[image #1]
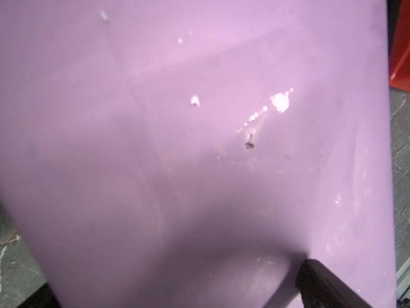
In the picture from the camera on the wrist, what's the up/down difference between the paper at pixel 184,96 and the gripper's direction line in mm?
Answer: 74 millimeters up
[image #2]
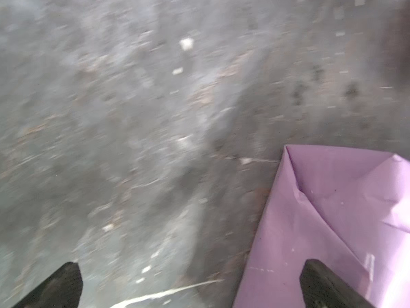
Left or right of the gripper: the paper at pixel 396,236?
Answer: right
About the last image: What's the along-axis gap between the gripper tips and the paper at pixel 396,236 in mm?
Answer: about 9 millimeters
